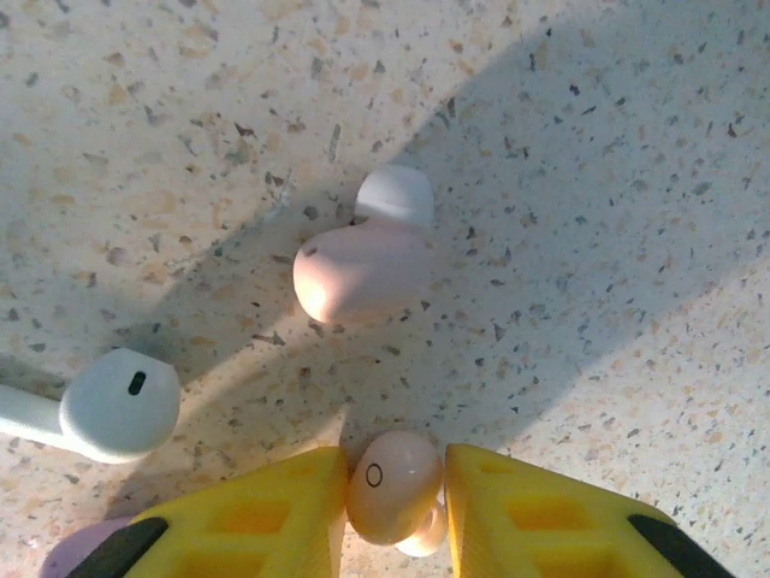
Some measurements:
### With only leftward moves allowed in the camera's view, which of the pink earbud @ (391, 483) or the white stemmed earbud @ (114, 406) should be moved to close the gap between them?
The pink earbud.

### Making a two-panel strip of the white stemmed earbud @ (114, 406) and the pink earbud @ (391, 483) arranged as they are in the photo, which panel goes on the left, the white stemmed earbud @ (114, 406) or the pink earbud @ (391, 483)?
The white stemmed earbud.

